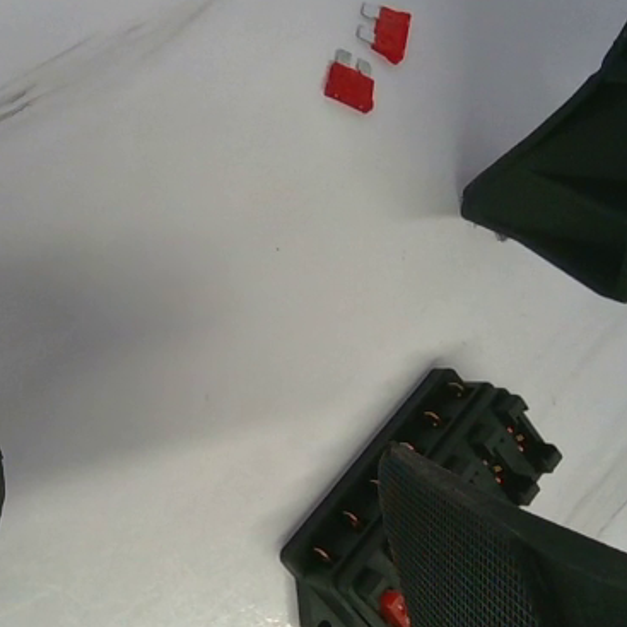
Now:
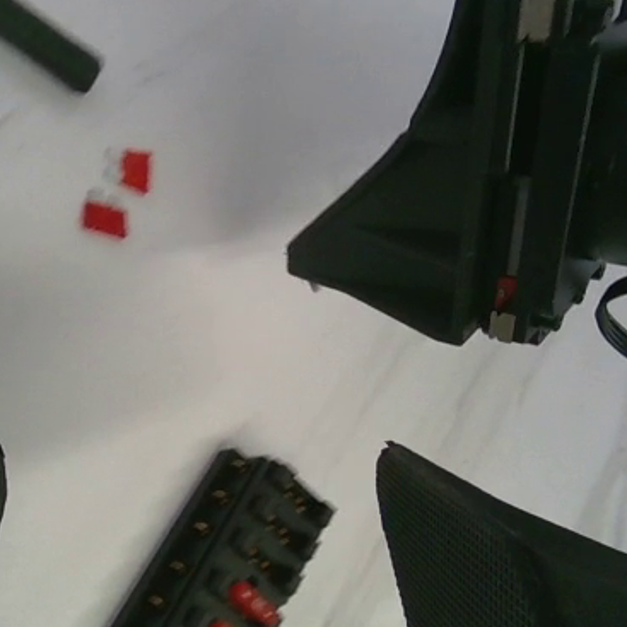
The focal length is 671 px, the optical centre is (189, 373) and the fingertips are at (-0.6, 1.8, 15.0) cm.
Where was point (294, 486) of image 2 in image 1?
[516, 421]
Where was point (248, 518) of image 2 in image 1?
[466, 447]
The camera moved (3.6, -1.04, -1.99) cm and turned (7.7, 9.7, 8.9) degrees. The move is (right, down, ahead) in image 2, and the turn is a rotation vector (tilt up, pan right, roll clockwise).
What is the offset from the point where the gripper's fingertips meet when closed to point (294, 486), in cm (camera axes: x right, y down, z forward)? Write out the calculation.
In image 1: (516, 421)
Lens distortion: small
With the camera's turn undone = (516, 421) rotated by (-7.7, -9.7, -8.9) degrees = (399, 466)
Parallax in x = 399 − 294 = 105 px
Pixels from centre = 399 − 189 = 210 px
Depth = (focal length × move right − pixels from centre × move ahead) / parallax = (671 × 3.6 − 210 × (-1.99)) / 105 = (2415.6 − (-417.9)) / 105 = 2833.5 / 105 = 27.0 cm
Right of the camera = (x − centre x) × depth / focal length = (294 − 189) × 27.0 / 671 = 4.2 cm
Down from the camera = (y − centre y) × depth / focal length = (486 − 373) × 27.0 / 671 = 4.5 cm
From the fingertips = (right, down, depth) − fingertips = (4.2, 4.5, 27.0) − (-0.6, 1.8, 15.0) = (4.8, 2.7, 12.0) cm
Between the fingers? no
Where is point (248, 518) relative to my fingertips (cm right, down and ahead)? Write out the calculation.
In image 1: (466, 447)
Lens distortion: small
With the camera's turn undone = (466, 447) rotated by (-7.7, -9.7, -8.9) degrees = (359, 499)
Parallax in x = 359 − 248 = 111 px
Pixels from centre = 359 − 189 = 170 px
Depth = (focal length × move right − pixels from centre × move ahead) / parallax = (671 × 3.6 − 170 × (-1.99)) / 111 = (2415.6 − (-338.3)) / 111 = 2753.9 / 111 = 24.8 cm
Right of the camera = (x − centre x) × depth / focal length = (248 − 189) × 24.8 / 671 = 2.2 cm
Down from the camera = (y − centre y) × depth / focal length = (518 − 373) × 24.8 / 671 = 5.4 cm
From the fingertips = (right, down, depth) − fingertips = (2.2, 5.4, 24.8) − (-0.6, 1.8, 15.0) = (2.8, 3.6, 9.8) cm
Between the fingers? no
